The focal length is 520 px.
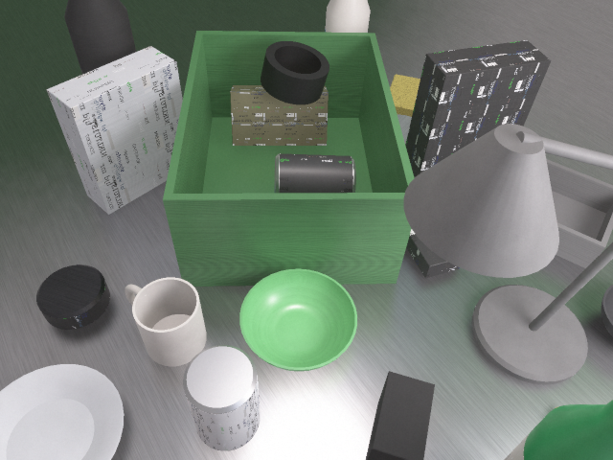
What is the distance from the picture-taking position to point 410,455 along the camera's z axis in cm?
49.8

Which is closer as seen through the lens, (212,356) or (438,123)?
(212,356)

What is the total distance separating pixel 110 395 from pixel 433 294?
437 millimetres

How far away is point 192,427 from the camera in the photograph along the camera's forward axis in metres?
0.59

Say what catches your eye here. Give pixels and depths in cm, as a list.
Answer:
- can (73, 296): 66.2 cm
- bowl (298, 319): 68.7 cm
- box (121, 125): 73.2 cm

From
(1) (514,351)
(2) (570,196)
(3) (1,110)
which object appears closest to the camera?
(1) (514,351)

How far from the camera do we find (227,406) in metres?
0.50

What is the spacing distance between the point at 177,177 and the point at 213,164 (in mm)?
263

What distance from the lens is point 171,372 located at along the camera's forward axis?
63.5 cm

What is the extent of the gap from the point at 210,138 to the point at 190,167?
228 mm

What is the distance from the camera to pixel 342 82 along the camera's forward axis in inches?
36.82

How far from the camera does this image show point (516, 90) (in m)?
0.77

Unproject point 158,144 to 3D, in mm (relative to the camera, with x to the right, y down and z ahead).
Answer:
(-230, -133, 804)

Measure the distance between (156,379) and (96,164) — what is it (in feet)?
1.04

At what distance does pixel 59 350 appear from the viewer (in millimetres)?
649

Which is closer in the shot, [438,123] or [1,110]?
[438,123]

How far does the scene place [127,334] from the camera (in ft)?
2.19

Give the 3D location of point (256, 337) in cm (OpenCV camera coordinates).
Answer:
(-6.4, 13.6, 65.3)
